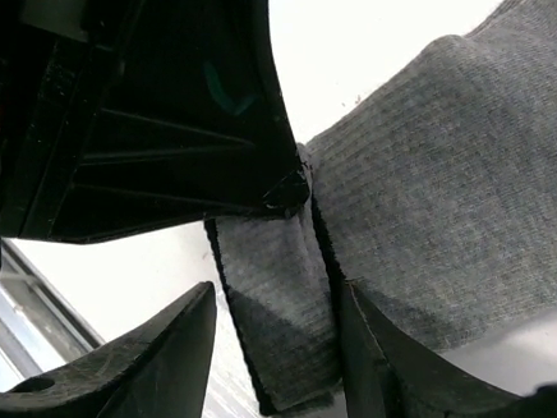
what is distance between the spot at (369,162) and the spot at (161,364)
(A) 0.137m (B) 0.085m
B
Is the spot at (161,364) less than 0.07m from the camera?
(A) Yes (B) No
B
What is the Euclidean distance between the spot at (385,386) and the spot at (119,322)?
(A) 0.228m (B) 0.137m
B
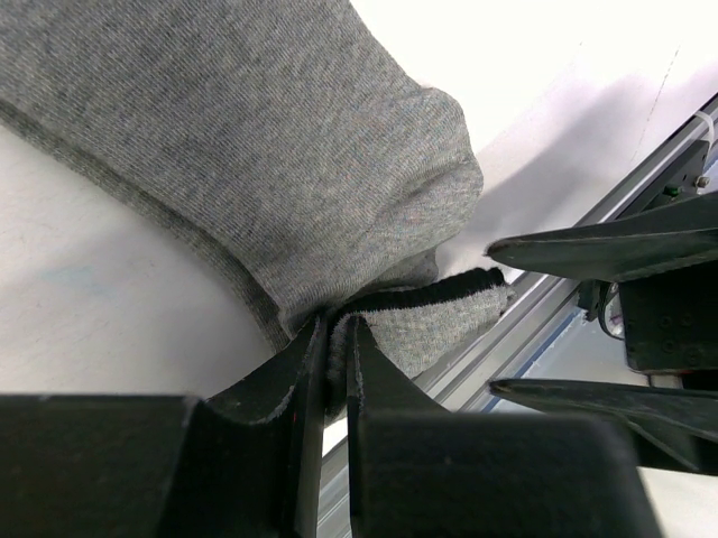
what is distance between the spot at (167,233) and the spot at (193,376)
(A) 0.100m (B) 0.047m (C) 0.452m (D) 0.213m
B
Is the spot at (108,226) less than 0.068m from the camera?
(A) Yes (B) No
B
What is the Euclidean distance between the spot at (110,319) and the spot at (571,126)?
(A) 0.234m (B) 0.501m (C) 0.109m
A
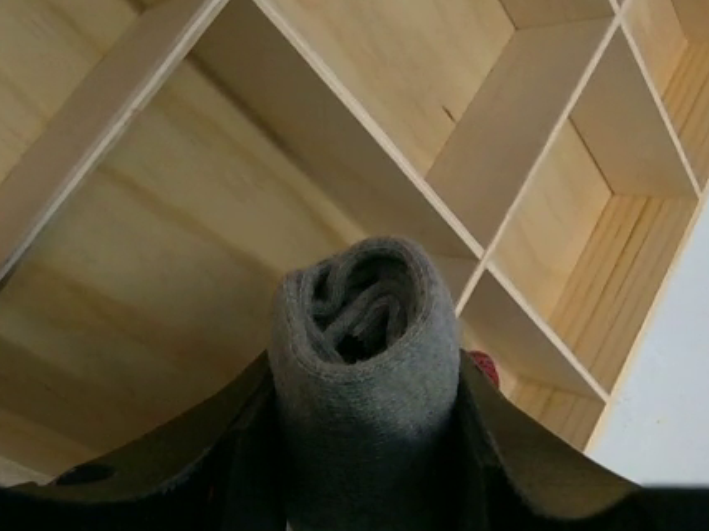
what is distance between the spot at (22,308) and the spot at (448,96)
(A) 0.302m (B) 1.083m (C) 0.160m (D) 0.572m
C
Is the spot at (290,222) less than 0.12m from the camera?
(A) No (B) Yes
A
What is the Euclidean distance between the spot at (290,222) and the spot at (196,381)?
(A) 0.057m (B) 0.246m (C) 0.027m (D) 0.118m
A
